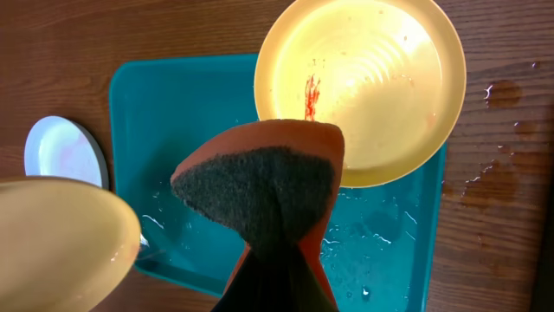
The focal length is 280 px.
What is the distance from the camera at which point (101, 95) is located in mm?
418

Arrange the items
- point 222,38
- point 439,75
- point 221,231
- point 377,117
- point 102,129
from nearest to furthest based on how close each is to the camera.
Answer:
point 439,75 < point 377,117 < point 222,38 < point 221,231 < point 102,129

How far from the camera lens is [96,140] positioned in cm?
43.6

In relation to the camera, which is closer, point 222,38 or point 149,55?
point 222,38

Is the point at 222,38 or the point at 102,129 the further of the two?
the point at 102,129

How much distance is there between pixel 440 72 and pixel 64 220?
346 mm

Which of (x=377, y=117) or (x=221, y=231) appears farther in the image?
(x=221, y=231)

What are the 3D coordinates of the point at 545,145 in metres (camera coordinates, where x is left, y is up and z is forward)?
(-0.228, 0.008, 0.234)

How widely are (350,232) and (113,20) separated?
1.373 feet

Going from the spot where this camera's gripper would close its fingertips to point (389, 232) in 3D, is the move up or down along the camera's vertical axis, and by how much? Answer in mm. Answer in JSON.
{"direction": "down", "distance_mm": 46}

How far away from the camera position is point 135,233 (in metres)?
0.279

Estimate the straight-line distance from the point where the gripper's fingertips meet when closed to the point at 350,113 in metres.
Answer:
0.213

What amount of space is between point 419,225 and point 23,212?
0.350m

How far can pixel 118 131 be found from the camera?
400 millimetres

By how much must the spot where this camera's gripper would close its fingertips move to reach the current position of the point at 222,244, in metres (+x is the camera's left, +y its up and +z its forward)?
(0.069, -0.085, 0.278)

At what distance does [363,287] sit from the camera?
309 mm

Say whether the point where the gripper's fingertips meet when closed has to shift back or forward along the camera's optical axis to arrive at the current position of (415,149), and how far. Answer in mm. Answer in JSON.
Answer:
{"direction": "forward", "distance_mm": 164}

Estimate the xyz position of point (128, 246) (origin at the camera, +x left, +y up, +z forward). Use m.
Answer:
(0.148, -0.093, 0.284)

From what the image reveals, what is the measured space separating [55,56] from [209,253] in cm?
39.4

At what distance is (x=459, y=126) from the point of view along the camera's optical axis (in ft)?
0.837

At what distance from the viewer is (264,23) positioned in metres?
0.309

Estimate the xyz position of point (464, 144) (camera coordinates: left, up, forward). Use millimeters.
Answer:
(-174, 10, 255)

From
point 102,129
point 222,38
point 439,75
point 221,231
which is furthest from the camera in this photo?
point 102,129

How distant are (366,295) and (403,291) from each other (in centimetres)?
3.9

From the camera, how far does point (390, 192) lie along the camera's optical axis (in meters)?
0.283

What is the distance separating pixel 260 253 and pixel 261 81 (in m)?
0.232

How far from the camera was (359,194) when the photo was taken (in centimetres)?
29.5
